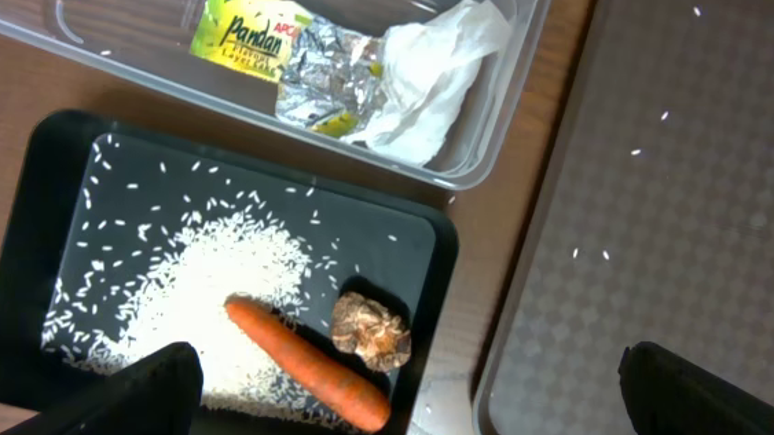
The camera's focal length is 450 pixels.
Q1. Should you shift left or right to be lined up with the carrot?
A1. Left.

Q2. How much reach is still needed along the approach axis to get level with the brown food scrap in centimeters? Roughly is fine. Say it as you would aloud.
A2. Seventeen centimetres.

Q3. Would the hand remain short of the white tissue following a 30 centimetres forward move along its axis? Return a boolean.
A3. False

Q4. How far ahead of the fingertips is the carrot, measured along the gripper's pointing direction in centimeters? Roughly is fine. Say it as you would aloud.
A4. Fifteen centimetres.

